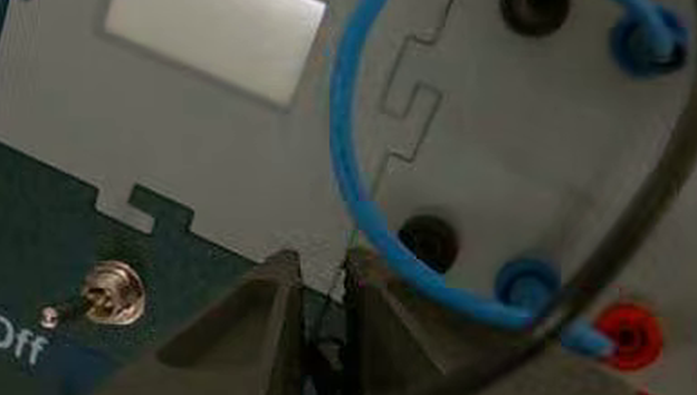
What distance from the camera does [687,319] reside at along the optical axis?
0.549ft

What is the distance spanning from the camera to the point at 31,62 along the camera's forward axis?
0.18 meters

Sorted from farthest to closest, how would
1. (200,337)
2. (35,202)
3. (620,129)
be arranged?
(35,202) > (620,129) > (200,337)

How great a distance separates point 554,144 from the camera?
0.536 feet

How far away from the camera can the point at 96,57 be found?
17.7 centimetres

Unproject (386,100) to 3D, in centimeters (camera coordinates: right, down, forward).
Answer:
(0.8, -2.1, 16.8)

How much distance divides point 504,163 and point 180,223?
0.08 metres

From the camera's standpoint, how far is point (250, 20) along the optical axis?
0.17 meters

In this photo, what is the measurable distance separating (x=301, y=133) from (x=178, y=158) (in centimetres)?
3.1

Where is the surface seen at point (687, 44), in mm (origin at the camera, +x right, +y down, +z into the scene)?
(65, -30, 153)

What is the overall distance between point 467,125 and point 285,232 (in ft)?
0.16

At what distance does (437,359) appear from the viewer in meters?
0.09

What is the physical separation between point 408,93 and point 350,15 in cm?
2.1

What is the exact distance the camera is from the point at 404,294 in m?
0.12

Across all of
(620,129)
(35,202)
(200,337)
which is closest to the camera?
(200,337)

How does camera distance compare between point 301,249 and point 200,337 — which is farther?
point 301,249

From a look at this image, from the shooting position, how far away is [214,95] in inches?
6.87

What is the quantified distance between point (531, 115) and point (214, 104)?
0.07 metres

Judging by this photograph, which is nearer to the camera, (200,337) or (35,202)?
(200,337)

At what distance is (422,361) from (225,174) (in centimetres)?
9.7

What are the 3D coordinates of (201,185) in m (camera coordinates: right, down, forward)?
(-0.035, -0.003, 0.180)

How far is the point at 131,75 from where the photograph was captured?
6.96 inches

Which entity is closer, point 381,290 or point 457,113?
point 381,290
